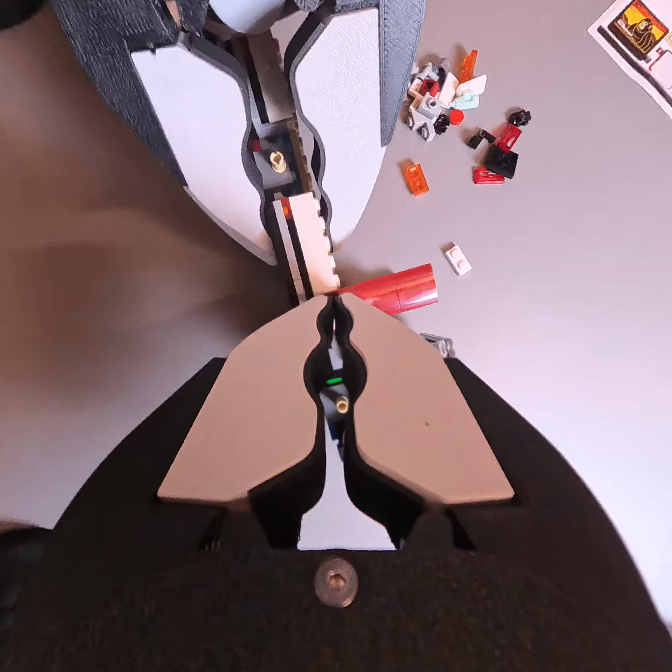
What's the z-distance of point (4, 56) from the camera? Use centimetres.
19.9 centimetres
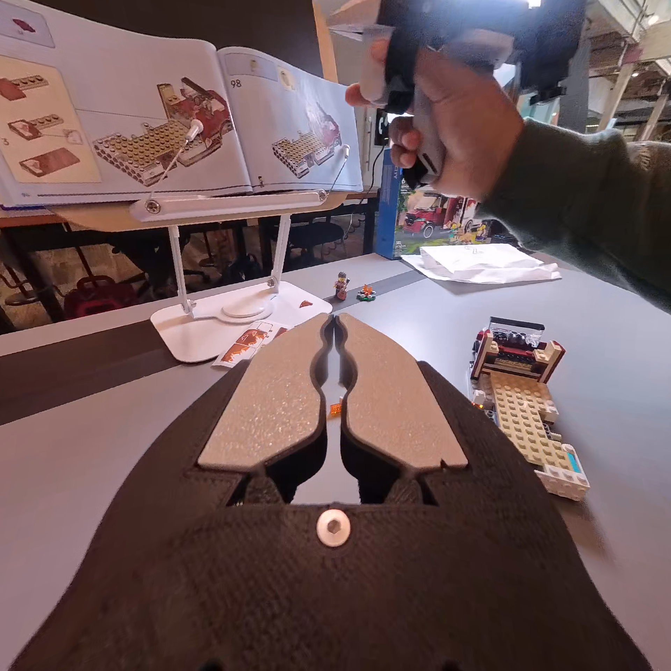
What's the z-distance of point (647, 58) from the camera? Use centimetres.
483.6 centimetres
